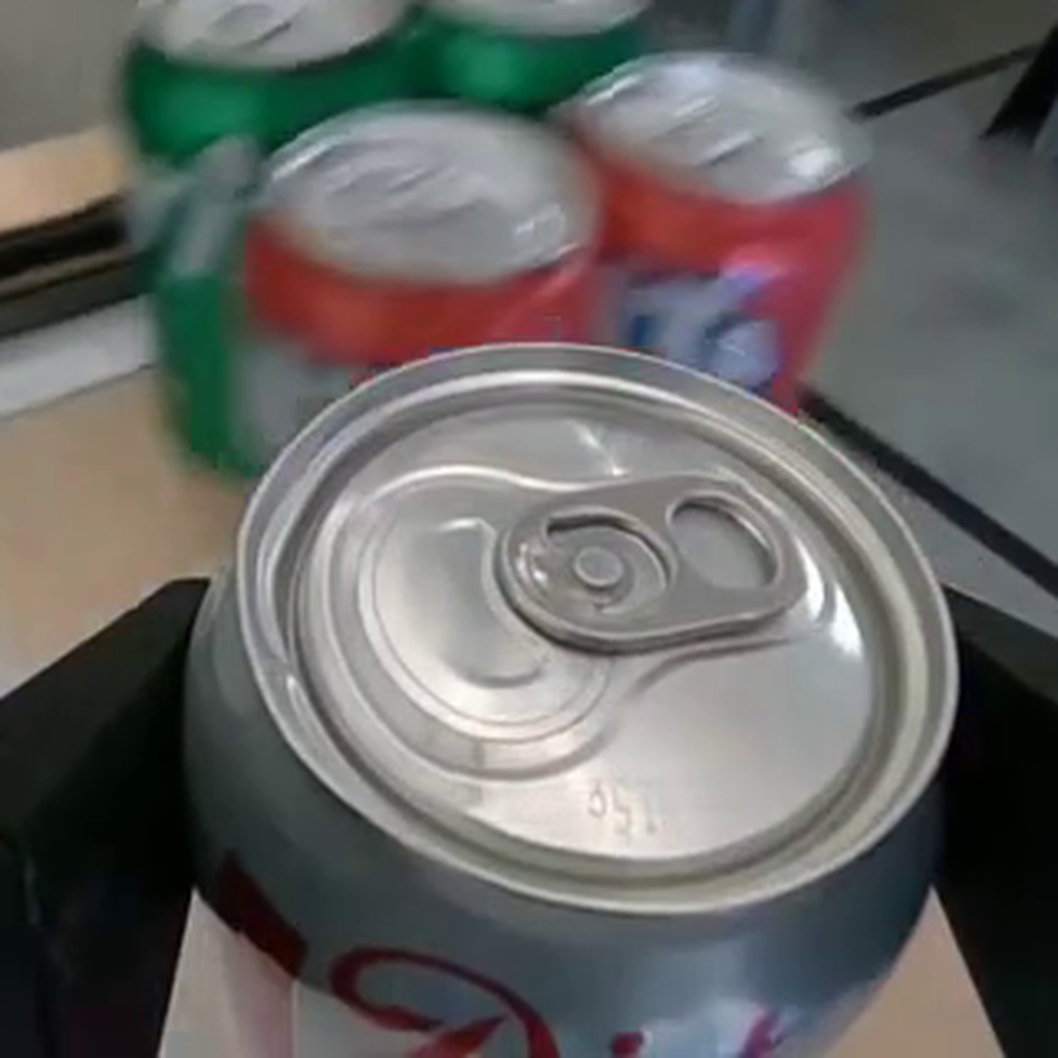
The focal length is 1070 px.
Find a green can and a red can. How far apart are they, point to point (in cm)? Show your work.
Green can: pixel (532, 4), depth ≈ 24.8 cm
Red can: pixel (423, 245), depth ≈ 17.2 cm
Gap across the image ≈ 7.5 cm
Depth gap = 24.8 - 17.2 = 7.6 cm
Total distance = sqrt(gap across the image^2 + depth gap^2) = sqrt(7.5^2 + 7.6^2) = 10.7 cm
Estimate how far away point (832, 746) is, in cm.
7.6
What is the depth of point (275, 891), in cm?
7.6
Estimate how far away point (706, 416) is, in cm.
9.6
